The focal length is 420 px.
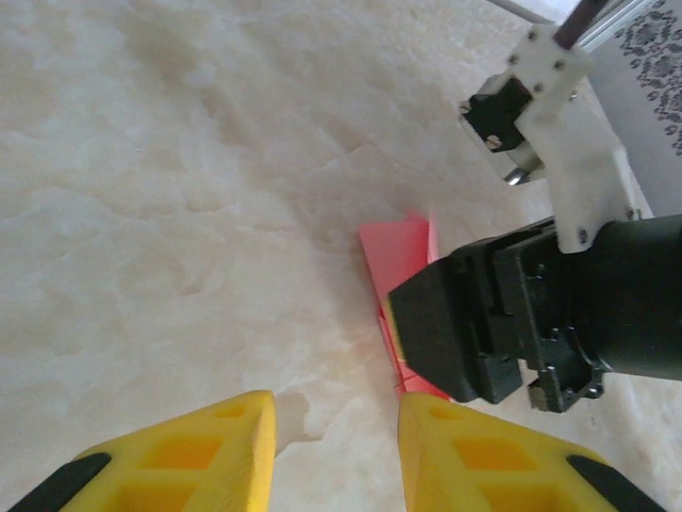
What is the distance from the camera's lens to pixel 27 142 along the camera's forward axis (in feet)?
0.616

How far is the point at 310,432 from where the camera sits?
20.8cm

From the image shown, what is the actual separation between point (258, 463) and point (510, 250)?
0.105 metres

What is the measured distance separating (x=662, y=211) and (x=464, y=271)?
62.9 cm

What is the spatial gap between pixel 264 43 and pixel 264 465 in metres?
0.285

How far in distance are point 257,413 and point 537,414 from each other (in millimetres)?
284

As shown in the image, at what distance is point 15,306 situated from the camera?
0.164 m

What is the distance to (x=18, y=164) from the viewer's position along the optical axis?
18.3 centimetres

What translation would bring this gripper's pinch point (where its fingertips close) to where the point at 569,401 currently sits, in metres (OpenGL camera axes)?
(0.081, -0.015, -0.051)

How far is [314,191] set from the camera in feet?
0.871

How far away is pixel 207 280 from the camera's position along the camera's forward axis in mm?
209

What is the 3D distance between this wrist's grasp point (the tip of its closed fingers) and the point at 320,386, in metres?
0.130

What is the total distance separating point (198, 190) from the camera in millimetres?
224

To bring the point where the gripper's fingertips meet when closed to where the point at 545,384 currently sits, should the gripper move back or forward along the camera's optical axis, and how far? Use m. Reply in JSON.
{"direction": "forward", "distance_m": 0.050}

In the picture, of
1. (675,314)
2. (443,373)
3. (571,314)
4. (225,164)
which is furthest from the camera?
(225,164)

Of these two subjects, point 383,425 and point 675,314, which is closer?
point 675,314

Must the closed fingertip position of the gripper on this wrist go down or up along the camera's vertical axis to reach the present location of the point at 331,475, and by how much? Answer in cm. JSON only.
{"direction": "down", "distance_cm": 7.2}

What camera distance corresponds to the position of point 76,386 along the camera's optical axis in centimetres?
16.5

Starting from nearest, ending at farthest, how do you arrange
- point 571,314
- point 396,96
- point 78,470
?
point 78,470, point 571,314, point 396,96

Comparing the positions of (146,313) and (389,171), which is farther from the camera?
(389,171)

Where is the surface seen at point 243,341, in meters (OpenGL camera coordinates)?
(-0.045, -0.040, -0.207)

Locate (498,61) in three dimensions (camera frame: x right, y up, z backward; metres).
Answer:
(0.189, 0.228, -0.479)

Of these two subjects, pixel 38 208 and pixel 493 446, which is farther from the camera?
pixel 38 208

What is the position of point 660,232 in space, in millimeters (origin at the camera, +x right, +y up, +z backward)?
(105, 9, -133)

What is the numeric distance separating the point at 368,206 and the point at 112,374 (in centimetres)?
18.2

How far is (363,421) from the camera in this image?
225 millimetres

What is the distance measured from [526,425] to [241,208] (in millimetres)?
241
